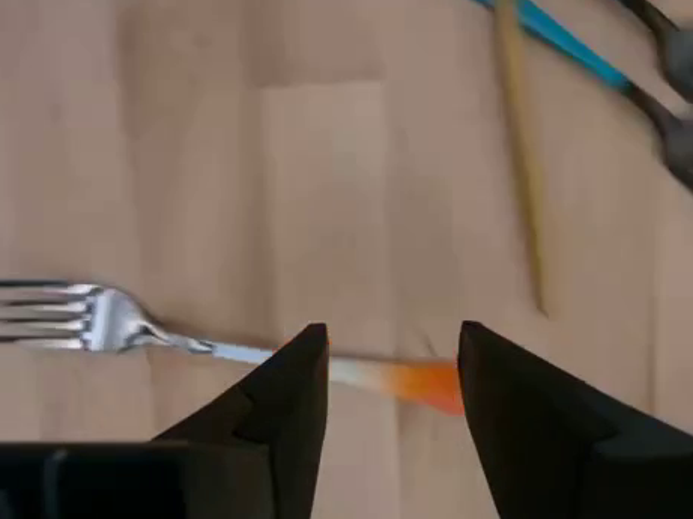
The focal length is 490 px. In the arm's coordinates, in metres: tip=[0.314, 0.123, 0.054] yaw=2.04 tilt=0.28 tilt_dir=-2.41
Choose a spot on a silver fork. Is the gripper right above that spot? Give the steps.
Silver fork: pixel (44, 313)
Where the gripper would land: (397, 291)
Gap right in the picture ≈ -0.133 m
Gap up in the picture ≈ -0.010 m
Picture right, in the arm's axes = (cos(yaw), sin(yaw)) = (cos(2.04), sin(2.04)) = (-0.452, 0.892)
Picture up, in the arm's axes = (-sin(yaw), cos(yaw)) = (-0.892, -0.452)
Move = gap right · picture right + gap up · picture up = -0.133 · (-0.452, 0.892) + (-0.010) · (-0.892, -0.452) = (0.069, -0.114) m
New position = tip + move = (0.314, 0.123) + (0.069, -0.114) = (0.383, 0.009) m
Length of the move = √(0.069² + (-0.114)²) = 0.133 m
Lined up (within 0.02 m)? 0.133 ≥ 0.02, so no
